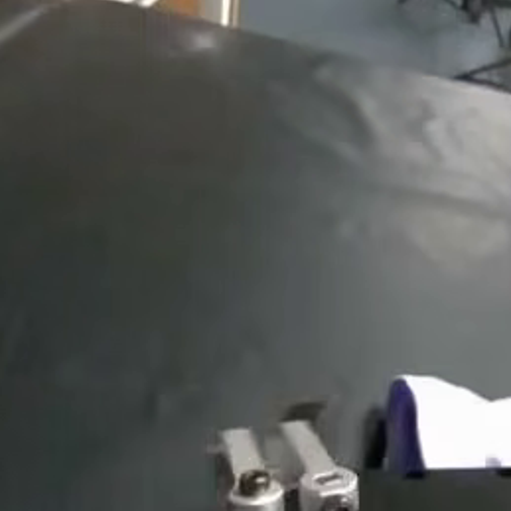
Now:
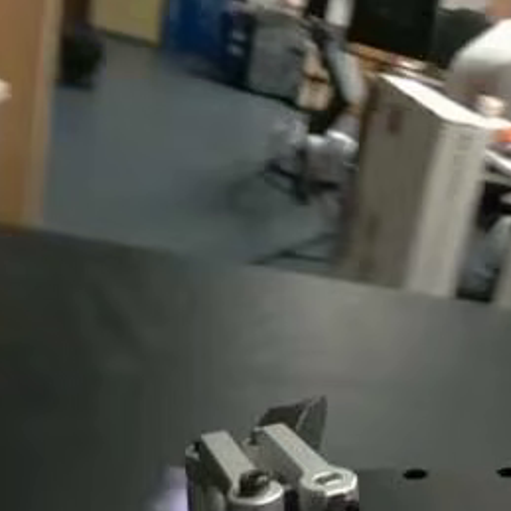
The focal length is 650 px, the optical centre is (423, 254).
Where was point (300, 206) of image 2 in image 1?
[469, 24]
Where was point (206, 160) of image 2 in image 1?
out of view
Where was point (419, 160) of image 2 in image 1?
out of view
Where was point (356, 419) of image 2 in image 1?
out of view
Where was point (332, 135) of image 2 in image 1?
out of view
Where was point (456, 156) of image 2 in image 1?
out of view
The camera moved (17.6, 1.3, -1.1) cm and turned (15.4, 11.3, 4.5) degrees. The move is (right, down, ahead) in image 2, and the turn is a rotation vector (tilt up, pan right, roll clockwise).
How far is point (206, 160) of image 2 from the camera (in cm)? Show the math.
In image 1: out of view, so can't triangulate
Estimated depth ≈ 375.1 cm
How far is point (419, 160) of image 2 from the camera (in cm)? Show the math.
In image 1: out of view, so can't triangulate
Estimated depth ≈ 144.8 cm
